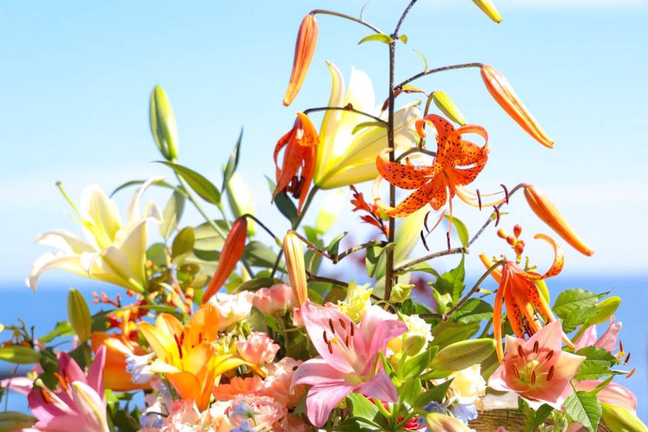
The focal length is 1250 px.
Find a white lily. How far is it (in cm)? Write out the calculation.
Position in the image: (102, 241)
Edge pixels: (25, 281), (160, 214)
Size in pixels = √((160 − 25)² + (281 − 214)²) = 151 px
Actual size ≈ 16.6 cm
Depth = focal length × actual size ÷ size in pixels = 1250 × 16.6 ÷ 151 = 137.4 cm
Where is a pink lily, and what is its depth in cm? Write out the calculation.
Position in the image: (345, 358)
Edge pixels: (311, 422), (373, 306)
Size in pixels = √((373 − 311)² + (422 − 306)²) = 132 px
Actual size ≈ 11.5 cm
Depth = focal length × actual size ÷ size in pixels = 1250 × 11.5 ÷ 132 = 108.9 cm
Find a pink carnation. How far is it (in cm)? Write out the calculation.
Position in the image: (257, 348)
Edge pixels: (236, 347), (278, 349)
Size in pixels = √((278 − 236)² + (349 − 347)²) = 42 px
Actual size ≈ 3.9 cm
Depth = focal length × actual size ÷ size in pixels = 1250 × 3.9 ÷ 42 = 116.1 cm
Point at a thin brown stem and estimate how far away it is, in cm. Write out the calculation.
Position in the image: (437, 71)
Edge pixels: (395, 86), (482, 63)
Size in pixels = √((482 − 395)² + (86 − 63)²) = 90 px
Actual size ≈ 8.6 cm
Depth = focal length × actual size ÷ size in pixels = 1250 × 8.6 ÷ 90 = 119.4 cm
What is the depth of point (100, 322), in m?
1.38
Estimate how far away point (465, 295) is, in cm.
120.7
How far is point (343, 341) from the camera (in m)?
1.10
